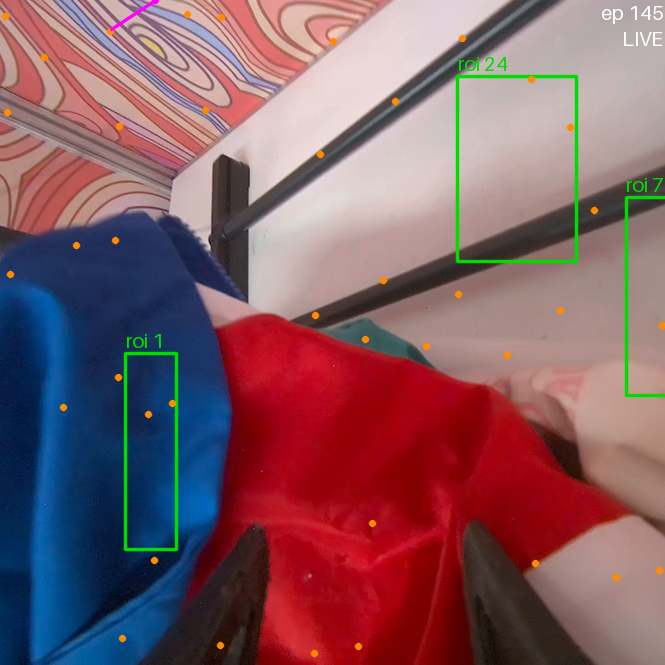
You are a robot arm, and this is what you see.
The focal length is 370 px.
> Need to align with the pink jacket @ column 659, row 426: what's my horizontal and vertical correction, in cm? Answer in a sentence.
Adjust 7.3 centimeters to the right and 2.6 centimeters up.
